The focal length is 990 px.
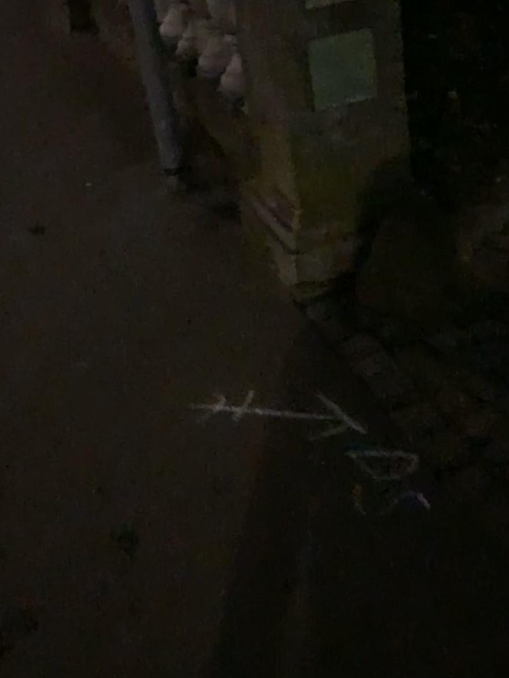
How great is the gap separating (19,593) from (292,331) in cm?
89

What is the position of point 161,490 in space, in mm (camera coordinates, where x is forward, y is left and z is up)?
(2010, 185, -299)

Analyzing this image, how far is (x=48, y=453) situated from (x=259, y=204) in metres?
1.10

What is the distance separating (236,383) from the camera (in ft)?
7.41

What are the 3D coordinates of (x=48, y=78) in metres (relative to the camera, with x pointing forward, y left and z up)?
(4.43, 0.93, 1.17)

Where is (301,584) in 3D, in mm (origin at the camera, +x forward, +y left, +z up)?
(1752, -82, -421)

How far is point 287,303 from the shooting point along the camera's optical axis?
250cm

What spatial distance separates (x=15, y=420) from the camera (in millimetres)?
2284

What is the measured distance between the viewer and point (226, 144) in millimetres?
3150

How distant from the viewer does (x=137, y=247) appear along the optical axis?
2.90 metres

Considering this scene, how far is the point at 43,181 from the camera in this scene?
343 centimetres

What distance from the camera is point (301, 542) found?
1.84 metres

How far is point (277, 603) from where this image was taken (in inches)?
67.9

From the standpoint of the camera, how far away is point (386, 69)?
2398 mm

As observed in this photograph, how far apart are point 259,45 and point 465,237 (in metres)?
0.89
